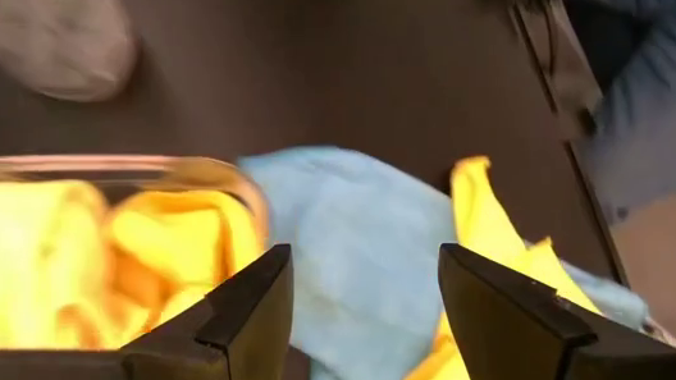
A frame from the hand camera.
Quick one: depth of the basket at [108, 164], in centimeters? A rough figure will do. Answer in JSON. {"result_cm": 20}
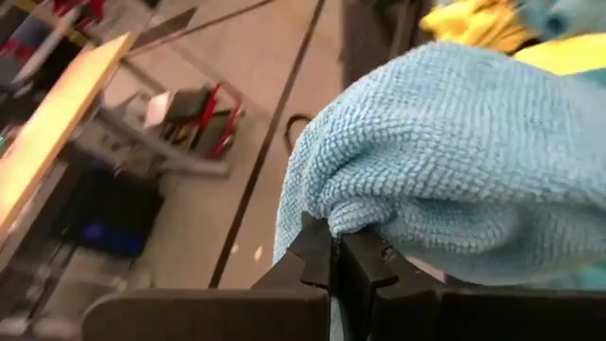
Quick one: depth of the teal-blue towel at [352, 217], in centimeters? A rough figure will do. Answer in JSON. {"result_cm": 9}
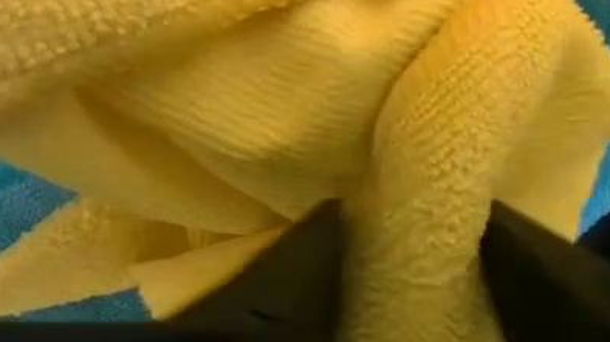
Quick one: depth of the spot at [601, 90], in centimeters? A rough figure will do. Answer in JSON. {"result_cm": 9}
